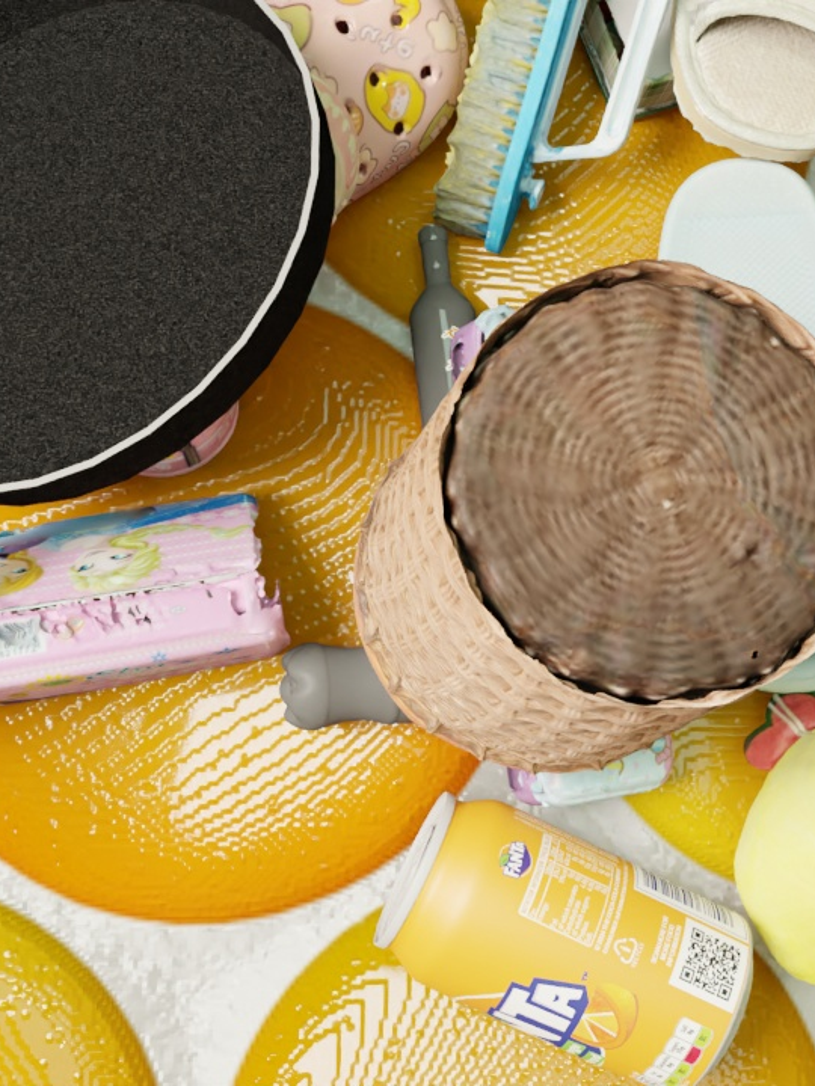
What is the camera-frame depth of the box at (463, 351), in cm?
59.6
